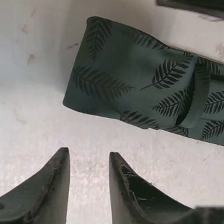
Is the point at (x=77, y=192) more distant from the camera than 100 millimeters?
Yes.
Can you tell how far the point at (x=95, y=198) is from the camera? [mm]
227 millimeters.
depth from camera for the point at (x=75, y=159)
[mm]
213 millimeters.
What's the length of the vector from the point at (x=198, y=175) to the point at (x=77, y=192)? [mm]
115 millimeters.
